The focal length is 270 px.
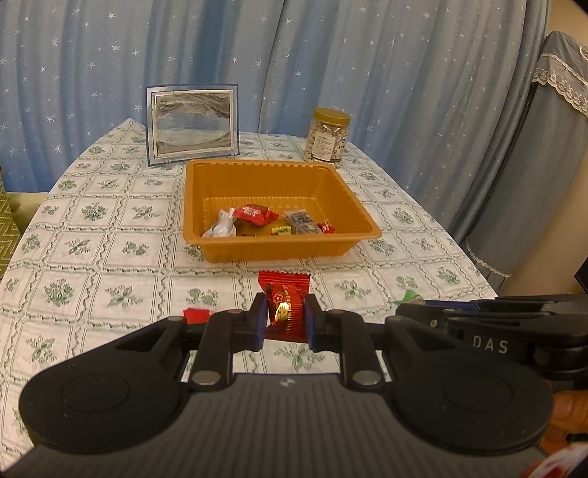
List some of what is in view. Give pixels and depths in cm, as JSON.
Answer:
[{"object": "red wrapped candy", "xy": [285, 303], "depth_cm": 14.1}, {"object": "floral tablecloth", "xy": [110, 254], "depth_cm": 32.6}]

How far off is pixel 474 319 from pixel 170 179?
0.51 metres

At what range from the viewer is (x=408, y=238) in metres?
0.49

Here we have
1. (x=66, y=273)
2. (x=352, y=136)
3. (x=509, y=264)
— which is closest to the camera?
(x=66, y=273)

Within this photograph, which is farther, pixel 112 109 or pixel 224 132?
pixel 112 109

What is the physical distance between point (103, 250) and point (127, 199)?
0.13 m

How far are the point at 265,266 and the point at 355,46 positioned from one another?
759mm

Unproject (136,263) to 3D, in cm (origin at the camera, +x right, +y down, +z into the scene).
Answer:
(-20.1, 4.1, 32.6)

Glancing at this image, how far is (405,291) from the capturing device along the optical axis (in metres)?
0.38

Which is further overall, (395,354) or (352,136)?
(352,136)

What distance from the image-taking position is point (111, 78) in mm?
604

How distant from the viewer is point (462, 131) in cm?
105.9

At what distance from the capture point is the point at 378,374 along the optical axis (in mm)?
61

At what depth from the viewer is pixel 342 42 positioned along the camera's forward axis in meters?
0.70

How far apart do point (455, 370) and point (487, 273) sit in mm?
1511

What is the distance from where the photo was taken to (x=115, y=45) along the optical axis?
0.54m

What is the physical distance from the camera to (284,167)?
487 mm

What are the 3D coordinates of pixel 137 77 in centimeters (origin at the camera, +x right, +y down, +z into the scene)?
(-44.1, -45.9, 62.8)
